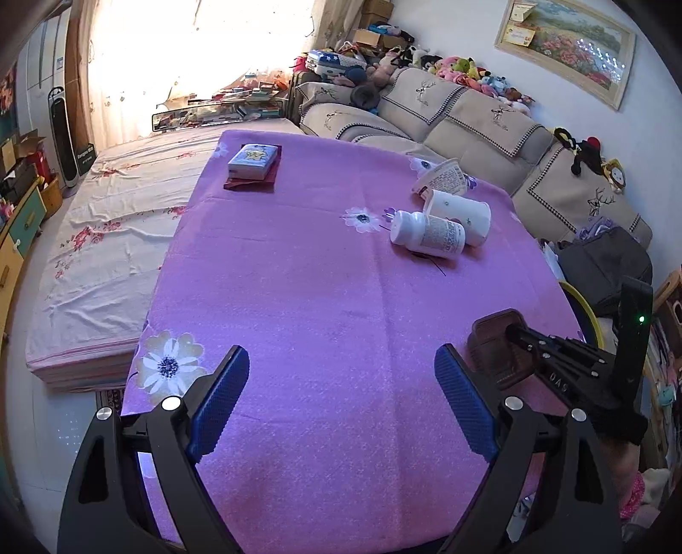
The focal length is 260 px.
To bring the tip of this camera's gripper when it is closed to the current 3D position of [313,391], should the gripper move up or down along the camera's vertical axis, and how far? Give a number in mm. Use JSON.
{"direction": "down", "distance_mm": 47}

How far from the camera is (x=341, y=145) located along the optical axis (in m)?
0.439

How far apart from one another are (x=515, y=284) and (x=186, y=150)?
1955mm

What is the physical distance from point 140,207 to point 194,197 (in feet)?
3.544

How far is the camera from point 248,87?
6.279 feet

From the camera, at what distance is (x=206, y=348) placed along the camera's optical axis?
7.15 inches

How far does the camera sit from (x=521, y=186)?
1110 millimetres

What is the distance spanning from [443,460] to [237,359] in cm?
17.6

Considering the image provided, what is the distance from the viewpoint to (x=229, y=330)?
19.6 centimetres

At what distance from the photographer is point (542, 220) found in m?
1.012

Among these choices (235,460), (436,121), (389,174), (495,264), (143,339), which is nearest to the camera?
(235,460)

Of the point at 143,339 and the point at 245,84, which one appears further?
the point at 245,84

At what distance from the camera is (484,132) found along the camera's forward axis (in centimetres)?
120.9

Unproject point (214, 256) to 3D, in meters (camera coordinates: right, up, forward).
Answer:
(-0.125, 0.024, 0.241)

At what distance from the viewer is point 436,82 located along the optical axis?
4.643 ft

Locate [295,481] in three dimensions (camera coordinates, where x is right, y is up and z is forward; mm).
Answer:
(-29, -133, 135)

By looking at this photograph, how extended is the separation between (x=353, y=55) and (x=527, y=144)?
1902mm

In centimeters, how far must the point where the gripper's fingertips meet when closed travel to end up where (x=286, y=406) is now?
7.7

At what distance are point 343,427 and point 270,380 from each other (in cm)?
6.4

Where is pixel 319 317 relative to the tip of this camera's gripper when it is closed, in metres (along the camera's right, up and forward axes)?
(-0.017, 0.003, 0.094)

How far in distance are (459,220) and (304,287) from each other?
8.31 inches

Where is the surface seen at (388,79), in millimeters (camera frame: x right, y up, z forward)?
(419, 1713, 1712)

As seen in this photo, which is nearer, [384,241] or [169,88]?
[384,241]

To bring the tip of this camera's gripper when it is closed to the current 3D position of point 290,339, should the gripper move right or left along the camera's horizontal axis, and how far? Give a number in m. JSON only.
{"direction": "left", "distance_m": 0.039}

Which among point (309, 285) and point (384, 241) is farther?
point (384, 241)

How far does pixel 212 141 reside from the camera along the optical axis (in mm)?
1566

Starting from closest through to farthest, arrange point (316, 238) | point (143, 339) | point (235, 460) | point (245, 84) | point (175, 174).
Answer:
point (235, 460)
point (143, 339)
point (316, 238)
point (175, 174)
point (245, 84)
